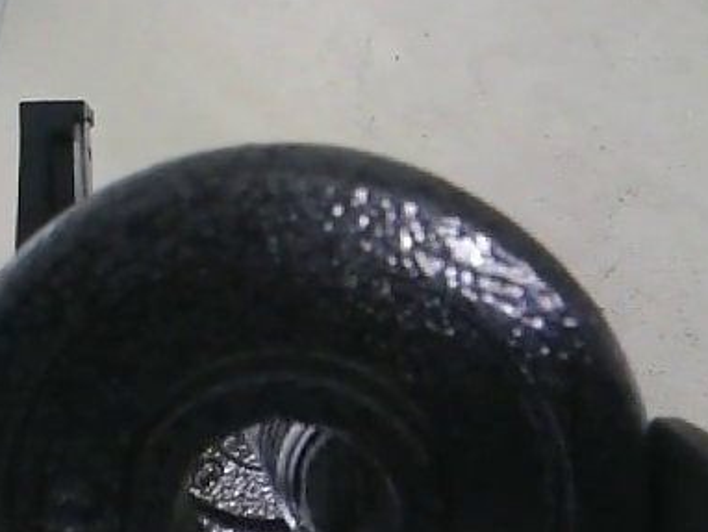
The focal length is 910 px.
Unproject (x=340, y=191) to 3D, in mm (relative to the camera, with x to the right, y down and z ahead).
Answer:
(-2, -8, 99)

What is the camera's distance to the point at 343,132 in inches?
17.56

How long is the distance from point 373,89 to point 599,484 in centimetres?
34.5

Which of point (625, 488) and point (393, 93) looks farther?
point (393, 93)

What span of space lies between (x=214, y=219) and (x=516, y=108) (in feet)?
0.942

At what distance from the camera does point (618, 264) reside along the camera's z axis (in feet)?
1.069

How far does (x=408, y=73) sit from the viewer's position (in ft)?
1.368

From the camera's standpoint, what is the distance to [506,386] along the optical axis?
103mm

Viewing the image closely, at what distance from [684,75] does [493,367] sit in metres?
0.246

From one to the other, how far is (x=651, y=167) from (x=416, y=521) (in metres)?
0.245

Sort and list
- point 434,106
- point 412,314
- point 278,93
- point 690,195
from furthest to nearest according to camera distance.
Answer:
point 278,93 → point 434,106 → point 690,195 → point 412,314

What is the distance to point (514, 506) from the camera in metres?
0.105

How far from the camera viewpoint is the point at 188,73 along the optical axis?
55.0cm

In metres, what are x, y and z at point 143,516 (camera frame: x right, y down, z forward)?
(-0.024, 0.028, 0.103)

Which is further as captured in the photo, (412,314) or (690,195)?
(690,195)

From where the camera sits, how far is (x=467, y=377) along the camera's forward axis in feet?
0.336

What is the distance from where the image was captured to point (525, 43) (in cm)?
36.9

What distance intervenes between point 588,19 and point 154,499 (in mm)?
295

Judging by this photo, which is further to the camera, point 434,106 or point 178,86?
point 178,86

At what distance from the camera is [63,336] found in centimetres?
9.9

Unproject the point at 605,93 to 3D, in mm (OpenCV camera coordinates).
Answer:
(90, -63, 339)

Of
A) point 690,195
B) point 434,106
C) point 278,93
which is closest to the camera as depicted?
point 690,195

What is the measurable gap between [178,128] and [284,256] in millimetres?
468
